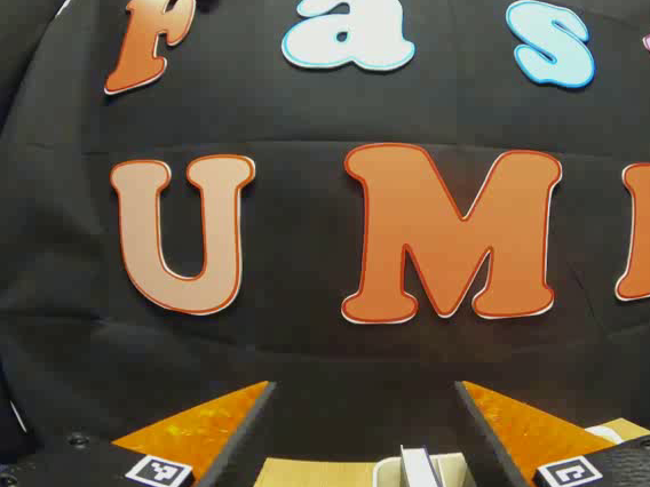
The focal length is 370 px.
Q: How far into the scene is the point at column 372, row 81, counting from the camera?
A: 60.2 centimeters
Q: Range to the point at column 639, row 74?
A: 52.7 centimeters
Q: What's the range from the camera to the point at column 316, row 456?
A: 70.2 centimeters
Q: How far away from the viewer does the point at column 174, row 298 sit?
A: 68.0 centimeters
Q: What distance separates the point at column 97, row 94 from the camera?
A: 65.6 centimeters
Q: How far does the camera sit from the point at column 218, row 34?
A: 62.4 centimeters
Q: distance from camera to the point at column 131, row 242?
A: 67.4 centimeters
